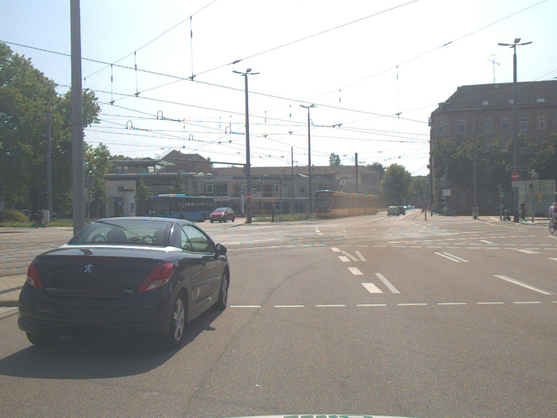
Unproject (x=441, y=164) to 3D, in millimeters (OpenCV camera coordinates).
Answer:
(23141, -6013, 78893)

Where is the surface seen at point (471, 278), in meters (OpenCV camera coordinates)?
(4.46, 1.52, 12.84)

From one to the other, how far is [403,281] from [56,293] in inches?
323

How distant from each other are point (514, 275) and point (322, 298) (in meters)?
5.87

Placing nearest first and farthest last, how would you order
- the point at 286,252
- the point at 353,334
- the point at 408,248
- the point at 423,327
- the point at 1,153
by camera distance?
1. the point at 353,334
2. the point at 423,327
3. the point at 286,252
4. the point at 408,248
5. the point at 1,153

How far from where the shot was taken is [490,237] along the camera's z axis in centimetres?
2591

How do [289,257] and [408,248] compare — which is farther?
[408,248]

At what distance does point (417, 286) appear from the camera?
37.7 feet

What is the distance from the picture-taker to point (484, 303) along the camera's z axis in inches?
373

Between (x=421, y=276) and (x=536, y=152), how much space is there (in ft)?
240

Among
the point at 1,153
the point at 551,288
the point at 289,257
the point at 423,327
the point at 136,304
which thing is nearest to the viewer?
the point at 136,304

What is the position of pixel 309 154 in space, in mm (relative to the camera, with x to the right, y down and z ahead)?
(4102, -6868, 75126)

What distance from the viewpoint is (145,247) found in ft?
19.7

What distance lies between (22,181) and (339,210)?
3766 centimetres

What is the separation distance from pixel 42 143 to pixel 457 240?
2076 inches

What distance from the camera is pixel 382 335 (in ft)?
22.6

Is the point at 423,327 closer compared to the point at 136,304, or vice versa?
the point at 136,304

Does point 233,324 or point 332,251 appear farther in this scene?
point 332,251

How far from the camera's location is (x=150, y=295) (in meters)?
5.66

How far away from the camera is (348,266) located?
1524cm

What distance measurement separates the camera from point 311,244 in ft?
73.0

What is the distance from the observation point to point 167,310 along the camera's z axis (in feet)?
18.9

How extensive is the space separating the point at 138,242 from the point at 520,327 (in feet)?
16.9
